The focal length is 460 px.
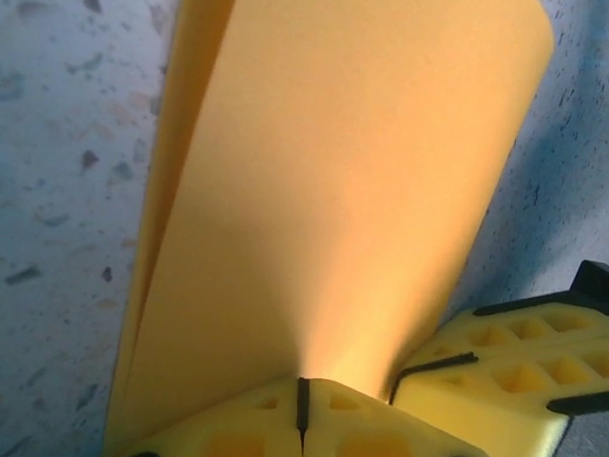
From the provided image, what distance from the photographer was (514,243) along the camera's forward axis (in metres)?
0.169

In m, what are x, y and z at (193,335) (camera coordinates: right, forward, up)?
(-0.017, 0.068, -0.016)

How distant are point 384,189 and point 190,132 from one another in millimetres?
46

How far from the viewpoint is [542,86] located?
0.139 metres

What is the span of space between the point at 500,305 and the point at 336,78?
0.107 metres

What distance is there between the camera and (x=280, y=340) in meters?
0.084

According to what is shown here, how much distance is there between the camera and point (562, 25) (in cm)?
13.4

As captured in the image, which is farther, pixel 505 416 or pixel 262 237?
pixel 505 416

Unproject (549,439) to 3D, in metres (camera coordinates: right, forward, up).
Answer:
(0.054, 0.100, -0.047)

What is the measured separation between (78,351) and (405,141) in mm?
68

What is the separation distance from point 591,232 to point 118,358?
0.954 ft

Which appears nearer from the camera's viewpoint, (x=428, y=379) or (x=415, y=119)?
(x=415, y=119)

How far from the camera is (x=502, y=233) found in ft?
0.511

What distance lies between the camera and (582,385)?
108 millimetres

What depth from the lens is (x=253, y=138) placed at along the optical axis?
0.064 meters

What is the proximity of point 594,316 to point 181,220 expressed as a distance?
127mm

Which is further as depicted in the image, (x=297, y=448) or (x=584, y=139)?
(x=584, y=139)

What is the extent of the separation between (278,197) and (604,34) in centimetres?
16.1

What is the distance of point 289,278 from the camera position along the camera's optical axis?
8.0 centimetres

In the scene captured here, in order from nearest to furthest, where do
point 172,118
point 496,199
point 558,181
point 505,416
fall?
point 172,118 < point 505,416 < point 496,199 < point 558,181

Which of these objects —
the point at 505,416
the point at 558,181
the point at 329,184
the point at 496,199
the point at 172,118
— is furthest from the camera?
the point at 558,181

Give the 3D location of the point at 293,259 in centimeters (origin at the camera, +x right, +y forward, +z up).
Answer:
(-0.2, 7.9, -0.5)

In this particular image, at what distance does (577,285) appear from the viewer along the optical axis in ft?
0.557
